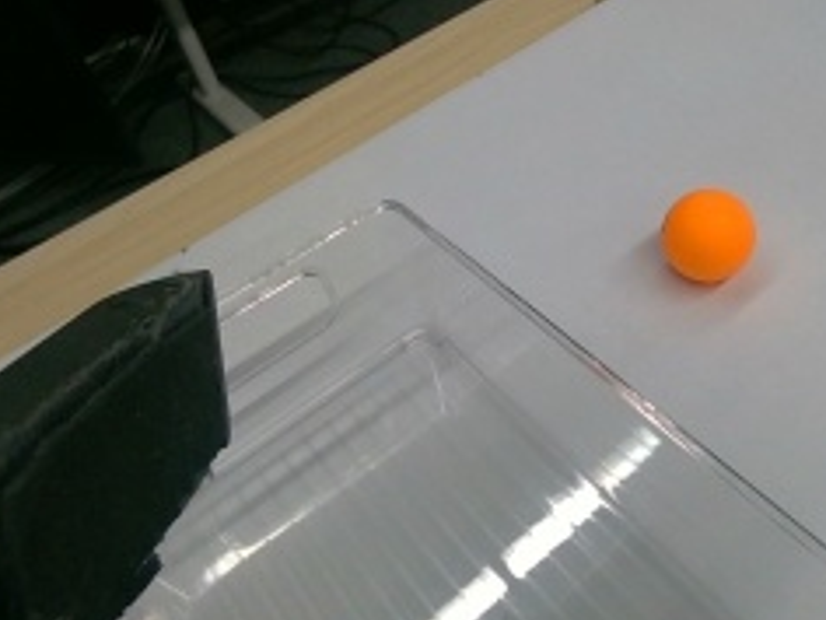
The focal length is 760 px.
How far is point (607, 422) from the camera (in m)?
0.303
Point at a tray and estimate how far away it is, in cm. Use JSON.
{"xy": [460, 513], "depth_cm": 28.1}
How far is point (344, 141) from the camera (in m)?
0.475
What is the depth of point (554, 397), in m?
0.313
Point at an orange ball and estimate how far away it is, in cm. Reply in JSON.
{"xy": [712, 222], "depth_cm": 32.1}
